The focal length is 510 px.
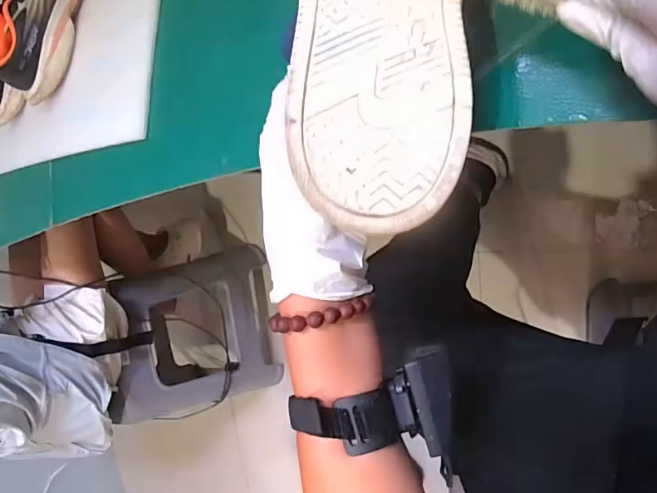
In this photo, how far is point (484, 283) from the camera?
39.58 inches

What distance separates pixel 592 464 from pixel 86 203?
0.574 meters

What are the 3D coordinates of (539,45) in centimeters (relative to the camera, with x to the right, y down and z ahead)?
(11.7, -12.2, 26.4)

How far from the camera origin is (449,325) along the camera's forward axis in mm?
530

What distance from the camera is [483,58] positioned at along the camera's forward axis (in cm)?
27.9

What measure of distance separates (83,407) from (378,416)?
761mm

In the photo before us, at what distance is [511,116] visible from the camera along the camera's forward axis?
274mm

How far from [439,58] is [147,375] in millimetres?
959

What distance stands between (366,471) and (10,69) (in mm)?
575

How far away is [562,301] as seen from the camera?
3.044 ft

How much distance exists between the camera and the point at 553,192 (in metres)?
0.926

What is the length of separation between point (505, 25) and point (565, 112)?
0.213 feet

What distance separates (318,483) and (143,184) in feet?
1.066

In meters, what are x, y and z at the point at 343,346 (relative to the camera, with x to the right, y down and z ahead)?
(0.008, 0.058, 0.293)

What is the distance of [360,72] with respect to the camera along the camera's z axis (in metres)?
0.231

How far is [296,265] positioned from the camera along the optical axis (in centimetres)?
28.7

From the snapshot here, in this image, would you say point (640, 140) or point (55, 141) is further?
point (640, 140)

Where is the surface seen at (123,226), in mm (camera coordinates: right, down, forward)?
(-471, -59, 1099)

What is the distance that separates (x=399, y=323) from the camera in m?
0.572
